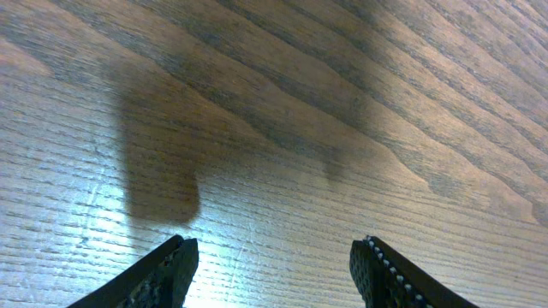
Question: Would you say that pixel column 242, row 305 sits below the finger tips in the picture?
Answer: Yes.

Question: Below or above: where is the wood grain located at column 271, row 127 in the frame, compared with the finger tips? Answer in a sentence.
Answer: In the frame, the wood grain located at column 271, row 127 is above the finger tips.

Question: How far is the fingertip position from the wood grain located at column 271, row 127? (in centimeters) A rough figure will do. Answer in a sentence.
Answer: The distance from the fingertips to the wood grain located at column 271, row 127 is 5 centimeters.

